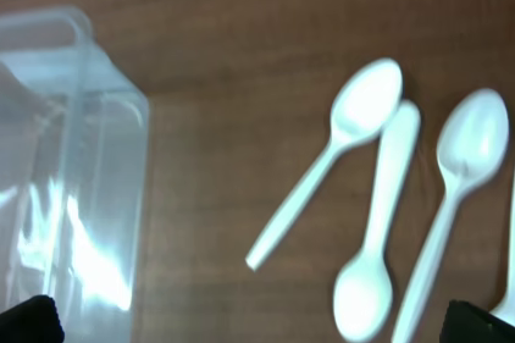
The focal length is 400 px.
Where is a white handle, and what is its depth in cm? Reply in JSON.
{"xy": [295, 200], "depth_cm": 27.5}
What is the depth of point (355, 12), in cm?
30.0
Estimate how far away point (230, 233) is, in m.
0.28
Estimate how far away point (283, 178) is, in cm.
28.2
